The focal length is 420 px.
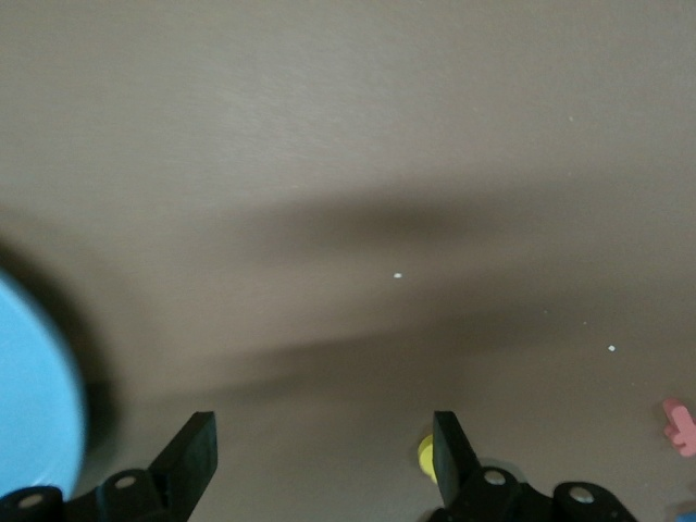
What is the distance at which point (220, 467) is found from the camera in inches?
9.66

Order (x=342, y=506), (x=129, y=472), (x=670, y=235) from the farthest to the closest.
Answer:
(x=342, y=506)
(x=670, y=235)
(x=129, y=472)

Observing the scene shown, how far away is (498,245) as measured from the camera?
0.216m

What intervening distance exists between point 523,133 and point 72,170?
22.1 cm

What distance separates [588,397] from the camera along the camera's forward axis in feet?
0.776

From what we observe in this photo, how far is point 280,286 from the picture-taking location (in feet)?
0.723

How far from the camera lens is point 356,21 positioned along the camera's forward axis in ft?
0.627

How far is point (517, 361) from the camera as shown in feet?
0.758

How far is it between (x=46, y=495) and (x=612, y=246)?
247mm

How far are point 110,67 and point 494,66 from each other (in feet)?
0.589

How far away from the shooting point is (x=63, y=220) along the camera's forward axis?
0.211m

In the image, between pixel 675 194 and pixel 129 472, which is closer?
pixel 129 472

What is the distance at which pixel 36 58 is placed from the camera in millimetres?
194

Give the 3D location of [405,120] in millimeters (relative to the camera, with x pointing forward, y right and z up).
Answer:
(201, 26, 70)

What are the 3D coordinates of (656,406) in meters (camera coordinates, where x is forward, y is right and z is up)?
(0.238, 0.174, -0.080)

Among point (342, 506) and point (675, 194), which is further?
point (342, 506)

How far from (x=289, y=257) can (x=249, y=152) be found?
55 millimetres
